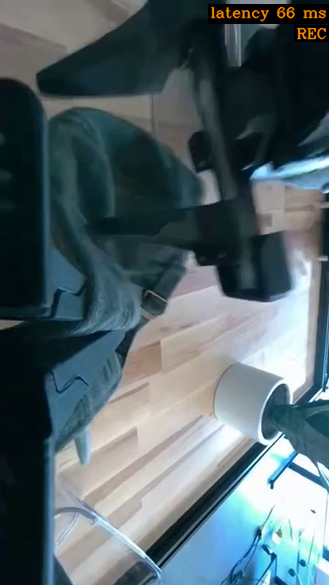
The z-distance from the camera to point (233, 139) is 14.7 cm.
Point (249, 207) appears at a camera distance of 14.4 cm.
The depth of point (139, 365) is 31.6 cm.
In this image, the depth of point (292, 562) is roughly 302.7 cm.
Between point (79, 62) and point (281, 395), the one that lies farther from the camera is point (281, 395).
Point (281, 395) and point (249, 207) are 34.5 cm apart.
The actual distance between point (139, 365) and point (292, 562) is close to 403.6 cm.
